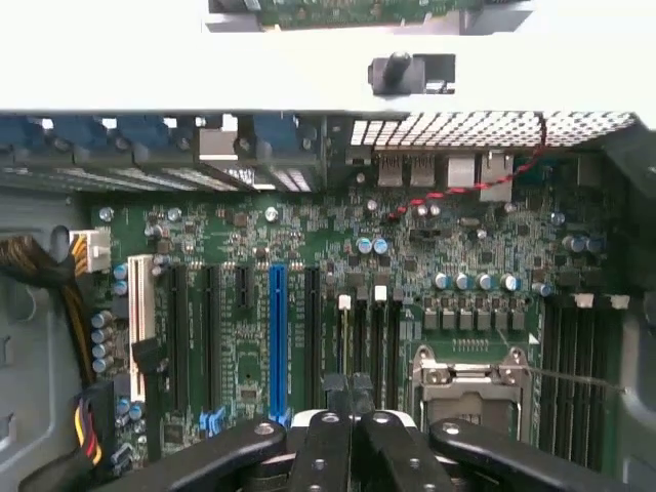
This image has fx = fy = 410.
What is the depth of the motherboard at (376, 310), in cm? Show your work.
Physical size ≈ 31.3 cm
Opposite edges: (96, 312), (613, 309)
Size in the image = sqrt((613 - 96)^2 + (312 - 309)^2) = 517 px
Depth = focal length * physical size / size in the image = 410 * 31.3 / 517 = 24.8 cm
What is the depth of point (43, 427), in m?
0.22
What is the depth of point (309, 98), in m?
0.09
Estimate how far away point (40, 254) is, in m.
0.19
